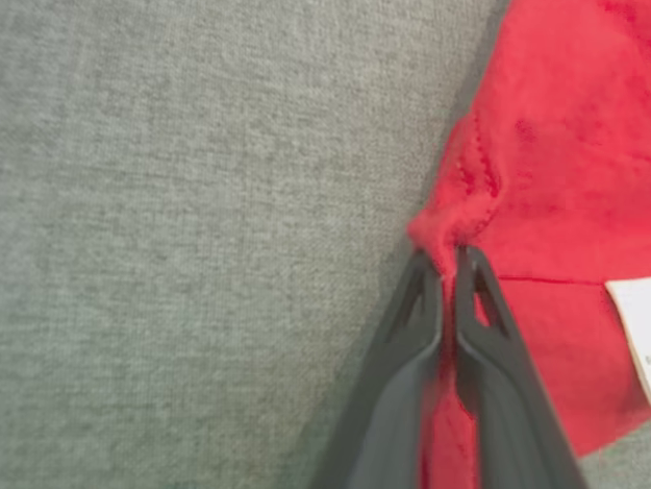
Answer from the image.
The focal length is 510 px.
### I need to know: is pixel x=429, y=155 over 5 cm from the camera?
Yes.

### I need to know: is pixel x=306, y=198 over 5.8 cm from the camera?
Yes.

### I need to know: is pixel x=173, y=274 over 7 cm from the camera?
Yes.

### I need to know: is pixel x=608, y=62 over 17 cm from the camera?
No.

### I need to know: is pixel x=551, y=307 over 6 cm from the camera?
Yes.

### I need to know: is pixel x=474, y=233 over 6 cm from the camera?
Yes.

